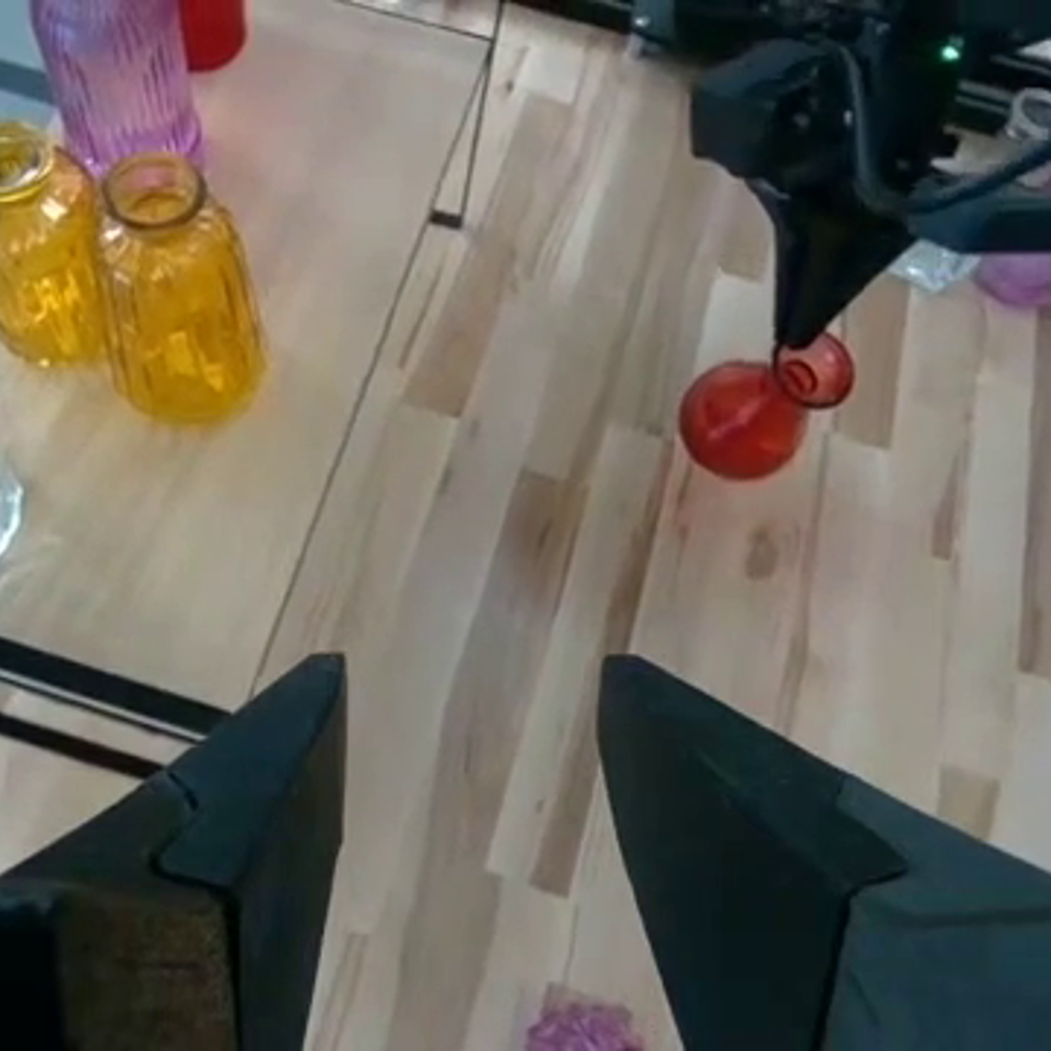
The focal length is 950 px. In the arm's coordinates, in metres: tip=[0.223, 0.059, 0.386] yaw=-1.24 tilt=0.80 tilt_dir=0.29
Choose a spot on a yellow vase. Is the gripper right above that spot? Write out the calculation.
Yellow vase: at (191, 348)
Where the gripper would land: (392, 925)
Offset right in the image ≈ -0.085 m
Offset up in the image ≈ 0.197 m
Image right, in the arm's axes = (cos(yaw), sin(yaw)) = (cos(-1.24), sin(-1.24)) = (0.325, -0.946)
Image up, in the arm's axes = (-sin(yaw), cos(yaw)) = (0.946, 0.325)
Move = offset right * image right + offset up * image up = -0.085 * (0.325, -0.946) + 0.197 * (0.946, 0.325) = (0.159, 0.144) m
Target = tip + move = (0.223, 0.059) + (0.159, 0.144) = (0.382, 0.203) m
Length of the move = sqrt(0.159^2 + 0.144^2) = 0.215 m
Lined up (within 0.02 m)? 0.215 >= 0.02, so no
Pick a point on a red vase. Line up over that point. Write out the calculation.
Red vase: at (748, 404)
Where the gripper would land: (392, 925)
Offset right in the image ≈ 0.185 m
Offset up in the image ≈ 0.249 m
Image right, in the arm's axes = (cos(yaw), sin(yaw)) = (cos(-1.24), sin(-1.24)) = (0.325, -0.946)
Image up, in the arm's axes = (-sin(yaw), cos(yaw)) = (0.946, 0.325)
Move = offset right * image right + offset up * image up = 0.185 * (0.325, -0.946) + 0.249 * (0.946, 0.325) = (0.296, -0.094) m
Target = tip + move = (0.223, 0.059) + (0.296, -0.094) = (0.519, -0.035) m
Length of the move = sqrt(0.296^2 + (-0.094)^2) = 0.311 m
Lined up to begin with (within 0.02 m)? 0.311 >= 0.02, so no
